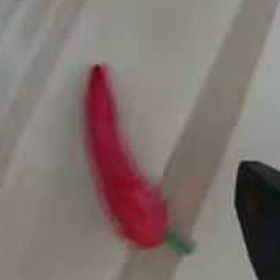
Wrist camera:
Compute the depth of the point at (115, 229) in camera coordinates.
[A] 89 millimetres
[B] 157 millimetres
[B]
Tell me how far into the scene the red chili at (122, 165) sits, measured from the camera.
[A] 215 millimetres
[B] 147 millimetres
[B]
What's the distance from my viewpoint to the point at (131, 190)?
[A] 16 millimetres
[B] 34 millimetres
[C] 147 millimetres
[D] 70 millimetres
[C]
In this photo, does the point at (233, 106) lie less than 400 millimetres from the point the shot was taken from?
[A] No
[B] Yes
[B]
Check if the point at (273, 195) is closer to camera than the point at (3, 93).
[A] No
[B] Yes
[B]
